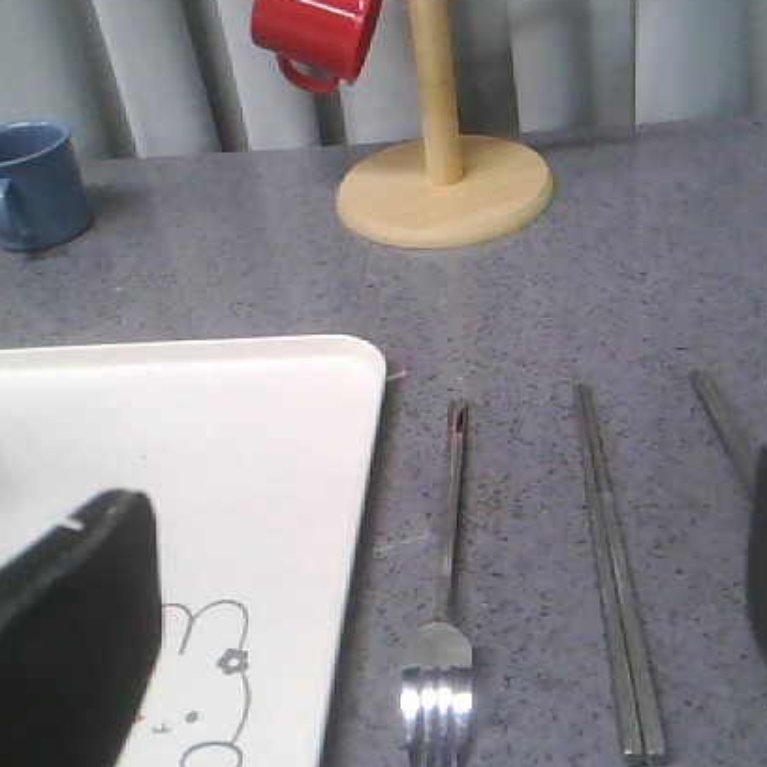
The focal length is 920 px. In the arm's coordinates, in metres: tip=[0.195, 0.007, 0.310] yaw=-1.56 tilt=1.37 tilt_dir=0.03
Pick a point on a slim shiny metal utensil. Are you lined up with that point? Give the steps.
Slim shiny metal utensil: pixel (641, 732)
Going straight down, the gripper lands: below the image
Error right in the image ≈ 0.033 m
Error up in the image ≈ 0.102 m
Image right, in the arm's axes = (cos(yaw), sin(yaw)) = (cos(-1.56), sin(-1.56)) = (0.011, -1.000)
Image up, in the arm's axes = (-sin(yaw), cos(yaw)) = (1.000, 0.011)
Move = error right × image right + error up × image up = 0.033 × (0.011, -1.000) + 0.102 × (1.000, 0.011) = (0.102, -0.032) m
New position = tip + move = (0.195, 0.007) + (0.102, -0.032) = (0.297, -0.025) m
Length of the move = √(0.102² + (-0.032)²) = 0.107 m
Lined up (within 0.02 m)? 0.107 ≥ 0.02, so no
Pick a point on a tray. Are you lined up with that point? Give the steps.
Tray: pixel (245, 438)
Going straight down, the gripper lands: below the image
Error right in the image ≈ -0.126 m
Error up in the image ≈ 0.257 m
Image right, in the arm's axes = (cos(yaw), sin(yaw)) = (cos(-1.56), sin(-1.56)) = (0.011, -1.000)
Image up, in the arm's axes = (-sin(yaw), cos(yaw)) = (1.000, 0.011)
Move = error right × image right + error up × image up = -0.126 × (0.011, -1.000) + 0.257 × (1.000, 0.011) = (0.256, 0.129) m
New position = tip + move = (0.195, 0.007) + (0.256, 0.129) = (0.451, 0.136) m
Length of the move = √(0.256² + 0.129²) = 0.287 m
Lined up (within 0.02 m)? 0.287 ≥ 0.02, so no
